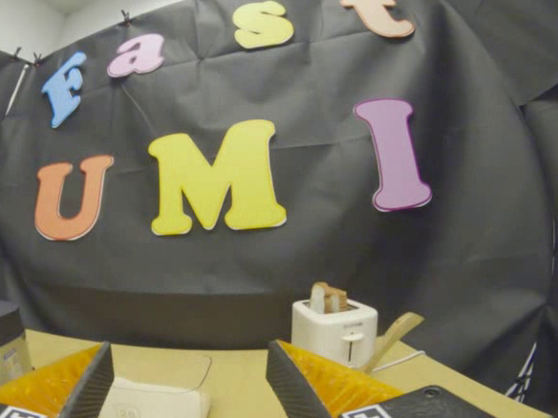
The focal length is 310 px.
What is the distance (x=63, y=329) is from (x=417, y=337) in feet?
3.540

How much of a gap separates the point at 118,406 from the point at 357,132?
83.2 cm

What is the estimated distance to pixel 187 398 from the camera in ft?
1.209

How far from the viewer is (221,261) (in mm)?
775

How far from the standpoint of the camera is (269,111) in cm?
83.6

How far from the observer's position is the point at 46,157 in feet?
2.969

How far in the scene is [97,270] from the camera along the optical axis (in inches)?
31.04

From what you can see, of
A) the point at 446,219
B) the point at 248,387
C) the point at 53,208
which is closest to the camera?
the point at 248,387

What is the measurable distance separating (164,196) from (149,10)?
3.382ft

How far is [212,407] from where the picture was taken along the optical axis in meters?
0.429

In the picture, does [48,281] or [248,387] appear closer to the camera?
[248,387]

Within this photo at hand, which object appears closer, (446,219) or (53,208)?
(446,219)

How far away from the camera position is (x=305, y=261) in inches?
29.83

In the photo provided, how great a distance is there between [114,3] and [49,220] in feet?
6.016

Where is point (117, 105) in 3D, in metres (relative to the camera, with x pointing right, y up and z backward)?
(-0.519, 0.418, -0.914)

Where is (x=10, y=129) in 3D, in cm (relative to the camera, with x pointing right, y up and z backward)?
(-107.4, 42.6, -91.8)

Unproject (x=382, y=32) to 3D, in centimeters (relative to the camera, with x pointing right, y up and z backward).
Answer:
(37.6, 61.4, -81.0)

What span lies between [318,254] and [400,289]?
9.65 inches

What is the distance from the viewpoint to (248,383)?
0.542 m

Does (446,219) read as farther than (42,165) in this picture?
No

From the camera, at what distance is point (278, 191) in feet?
2.598

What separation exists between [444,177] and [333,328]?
52.7 centimetres

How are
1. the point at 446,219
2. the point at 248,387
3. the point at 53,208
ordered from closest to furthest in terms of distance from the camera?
the point at 248,387
the point at 446,219
the point at 53,208
